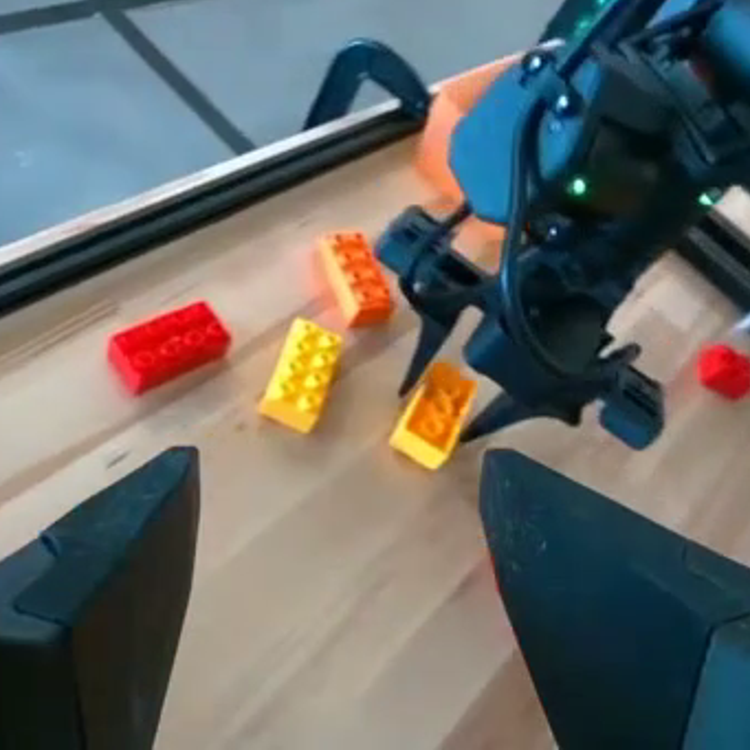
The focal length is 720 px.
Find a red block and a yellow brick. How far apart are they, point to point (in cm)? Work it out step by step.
Red block: at (179, 342), depth ≈ 40.5 cm
Yellow brick: at (295, 394), depth ≈ 40.8 cm
Difference across the image ≈ 7.3 cm
Depth difference = 40.8 − 40.5 = 0.3 cm
Total distance = √(difference across the image² + depth difference²) = √(7.3² + 0.3²) = 7.3 cm
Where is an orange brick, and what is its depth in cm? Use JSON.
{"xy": [359, 287], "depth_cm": 47.0}
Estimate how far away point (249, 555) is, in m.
0.365
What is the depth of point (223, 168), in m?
0.511
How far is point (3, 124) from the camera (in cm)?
168.4
